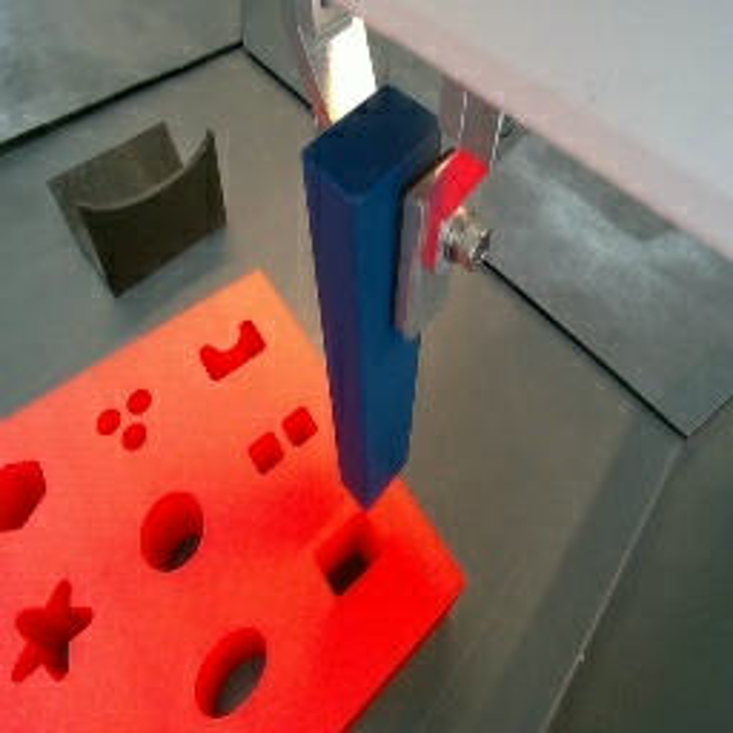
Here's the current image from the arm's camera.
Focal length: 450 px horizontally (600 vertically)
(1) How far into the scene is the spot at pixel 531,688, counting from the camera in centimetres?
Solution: Roughly 27.2 cm.
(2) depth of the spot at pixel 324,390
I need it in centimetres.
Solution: Maybe 30.4 cm.
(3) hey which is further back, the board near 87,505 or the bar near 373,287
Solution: The board is farther.
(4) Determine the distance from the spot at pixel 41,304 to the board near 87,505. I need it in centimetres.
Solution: Roughly 20.6 cm.
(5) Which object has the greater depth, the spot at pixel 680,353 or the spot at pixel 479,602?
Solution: My answer is the spot at pixel 680,353.
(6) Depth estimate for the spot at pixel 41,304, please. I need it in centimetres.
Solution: Roughly 38.9 cm.
